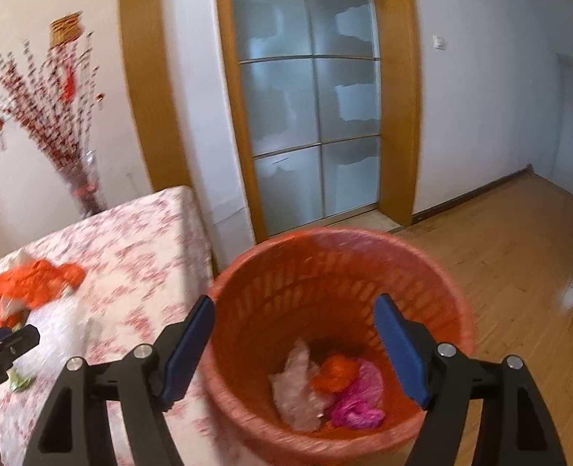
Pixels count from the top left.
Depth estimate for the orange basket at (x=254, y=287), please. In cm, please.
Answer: Roughly 33.4 cm.
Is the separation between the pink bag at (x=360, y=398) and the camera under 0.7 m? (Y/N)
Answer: Y.
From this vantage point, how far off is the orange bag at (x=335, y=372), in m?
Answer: Roughly 0.370 m.
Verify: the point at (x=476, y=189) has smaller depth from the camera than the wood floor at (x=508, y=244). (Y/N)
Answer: N.
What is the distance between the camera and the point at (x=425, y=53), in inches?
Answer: Roughly 41.2 in.
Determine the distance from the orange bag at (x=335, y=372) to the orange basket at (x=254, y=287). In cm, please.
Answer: Roughly 19.7 cm.
